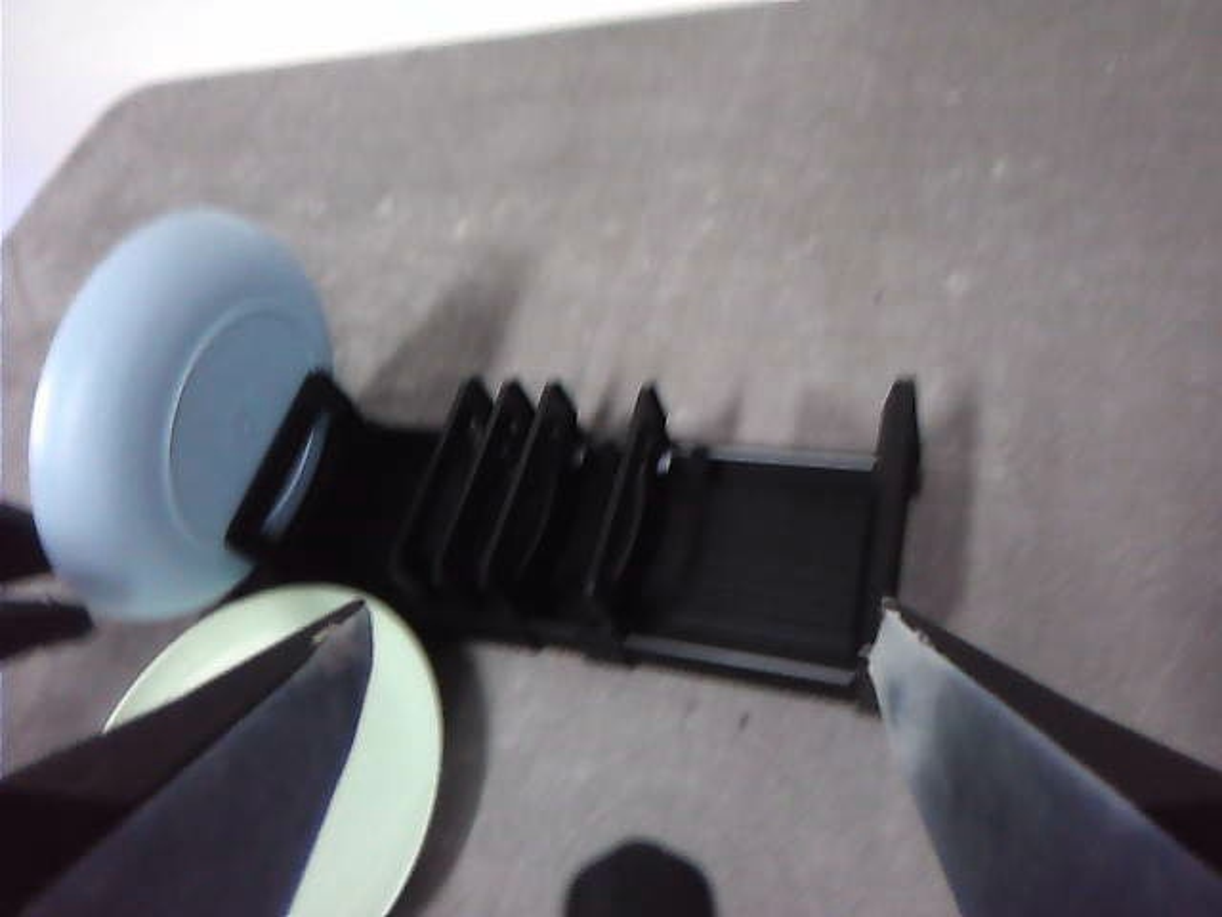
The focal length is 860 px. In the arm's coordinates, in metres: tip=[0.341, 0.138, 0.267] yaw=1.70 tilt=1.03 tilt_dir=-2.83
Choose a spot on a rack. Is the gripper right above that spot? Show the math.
Rack: pixel (632, 554)
Where the gripper would land: (803, 908)
Gap right in the picture ≈ -0.059 m
Gap up in the picture ≈ 0.143 m
Picture right, in the arm's axes = (cos(yaw), sin(yaw)) = (cos(1.70), sin(1.70)) = (-0.129, 0.992)
Picture up, in the arm's axes = (-sin(yaw), cos(yaw)) = (-0.992, -0.129)
Move = gap right * picture right + gap up * picture up = -0.059 * (-0.129, 0.992) + 0.143 * (-0.992, -0.129) = (-0.134, -0.077) m
Target = tip + move = (0.341, 0.138) + (-0.134, -0.077) = (0.207, 0.061) m
Length of the move = sqrt((-0.134)^2 + (-0.077)^2) = 0.155 m
Lined up (within 0.02 m)? 0.155 >= 0.02, so no
